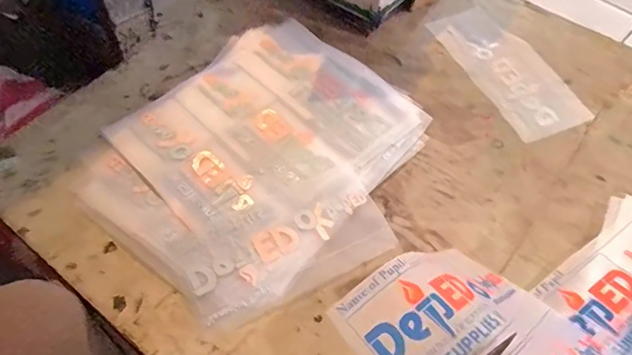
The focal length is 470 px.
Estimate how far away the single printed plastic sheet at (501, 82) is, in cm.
67.2
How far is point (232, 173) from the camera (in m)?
0.56
